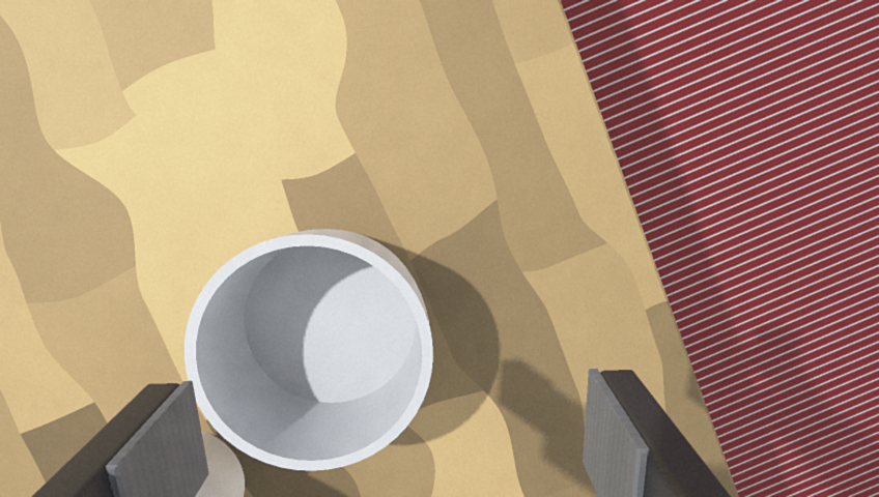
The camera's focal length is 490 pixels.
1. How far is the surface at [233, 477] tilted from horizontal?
83°
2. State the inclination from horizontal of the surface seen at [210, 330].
89°
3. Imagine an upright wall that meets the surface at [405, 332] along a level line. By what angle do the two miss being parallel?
90°
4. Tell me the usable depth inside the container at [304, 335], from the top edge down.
5.0cm
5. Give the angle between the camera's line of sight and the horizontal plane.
82°
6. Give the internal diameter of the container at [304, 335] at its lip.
9.1cm
